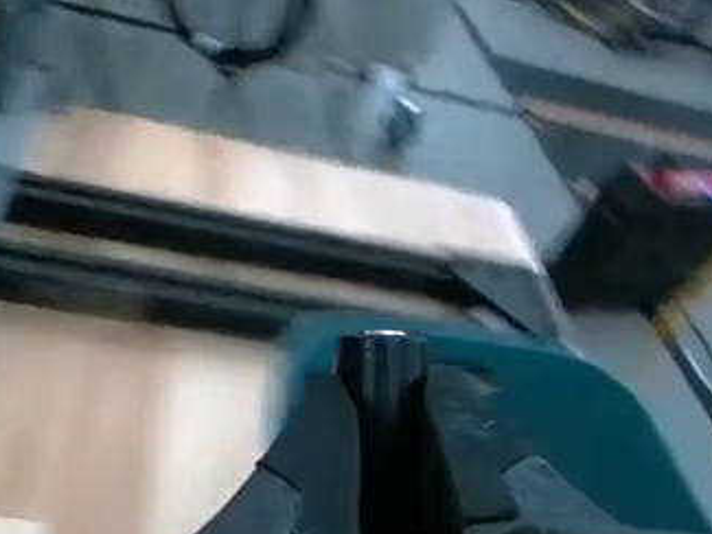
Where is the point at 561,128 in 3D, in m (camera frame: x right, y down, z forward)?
(0.807, -0.551, 2.937)

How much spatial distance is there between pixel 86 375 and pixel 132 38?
7.280 ft

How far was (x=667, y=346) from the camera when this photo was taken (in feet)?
6.692

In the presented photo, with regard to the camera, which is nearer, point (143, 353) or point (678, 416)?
point (143, 353)

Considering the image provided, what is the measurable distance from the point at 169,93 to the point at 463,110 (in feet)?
3.814

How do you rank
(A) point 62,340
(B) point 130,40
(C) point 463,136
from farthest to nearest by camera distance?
(C) point 463,136, (B) point 130,40, (A) point 62,340

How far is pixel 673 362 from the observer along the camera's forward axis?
78.43 inches

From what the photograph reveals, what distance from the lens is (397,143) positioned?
2366mm

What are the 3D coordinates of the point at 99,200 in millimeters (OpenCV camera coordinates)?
(-131, -34, 349)

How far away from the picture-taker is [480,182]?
2.366 m

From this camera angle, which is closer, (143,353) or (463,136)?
(143,353)

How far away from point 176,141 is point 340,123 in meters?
1.916

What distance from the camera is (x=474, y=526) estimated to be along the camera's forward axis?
2.47 inches

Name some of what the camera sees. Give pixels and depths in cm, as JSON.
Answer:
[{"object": "slim battery", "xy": [384, 484], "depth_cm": 7.7}, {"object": "teal bin", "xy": [599, 438], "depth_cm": 28.4}]

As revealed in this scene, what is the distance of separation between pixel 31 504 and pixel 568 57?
376.3cm

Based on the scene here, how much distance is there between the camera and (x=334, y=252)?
1.246ft

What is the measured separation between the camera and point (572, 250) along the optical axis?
1940mm

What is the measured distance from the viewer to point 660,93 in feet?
12.040
